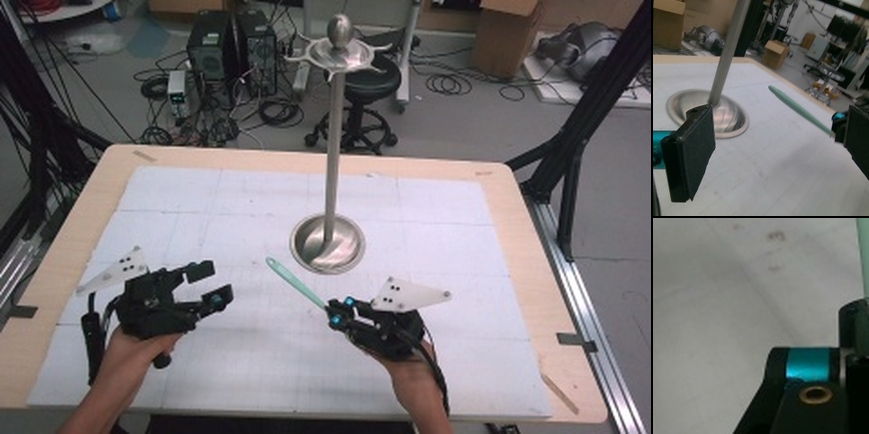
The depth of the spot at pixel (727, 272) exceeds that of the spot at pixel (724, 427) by 12.3 cm.
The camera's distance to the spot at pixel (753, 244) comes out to 38.1 cm.
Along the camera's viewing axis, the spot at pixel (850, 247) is 33.4 cm out.
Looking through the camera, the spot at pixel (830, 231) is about 36.4 cm away.
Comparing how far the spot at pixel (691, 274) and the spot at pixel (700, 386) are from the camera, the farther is the spot at pixel (691, 274).
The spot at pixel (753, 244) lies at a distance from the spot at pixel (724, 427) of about 20.3 cm.
